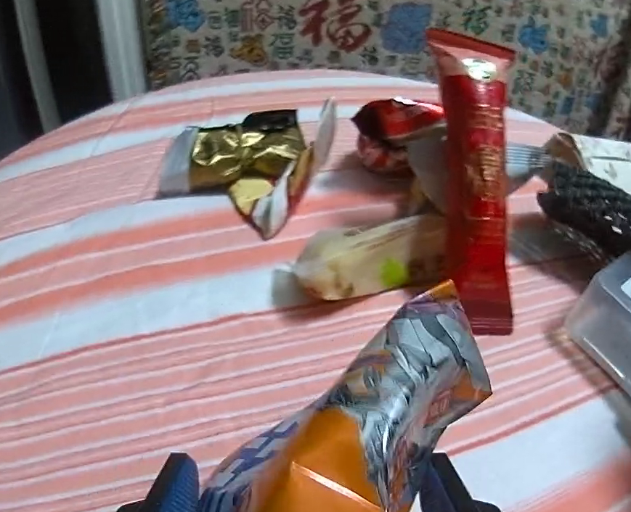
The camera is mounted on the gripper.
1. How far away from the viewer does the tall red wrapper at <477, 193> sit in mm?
The camera is 163 mm from the tall red wrapper at <477, 193>.
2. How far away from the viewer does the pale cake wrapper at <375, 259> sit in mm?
The camera is 176 mm from the pale cake wrapper at <375, 259>.
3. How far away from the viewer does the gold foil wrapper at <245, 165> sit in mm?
The camera is 240 mm from the gold foil wrapper at <245, 165>.
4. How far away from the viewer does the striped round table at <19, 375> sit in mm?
The camera is 146 mm from the striped round table at <19, 375>.
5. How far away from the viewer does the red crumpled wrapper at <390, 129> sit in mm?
The camera is 226 mm from the red crumpled wrapper at <390, 129>.
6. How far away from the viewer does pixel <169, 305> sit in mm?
The camera is 178 mm from pixel <169, 305>.
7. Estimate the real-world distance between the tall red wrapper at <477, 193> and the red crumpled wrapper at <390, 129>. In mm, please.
It's about 79 mm.
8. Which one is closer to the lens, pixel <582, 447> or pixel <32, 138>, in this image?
That's pixel <582, 447>.
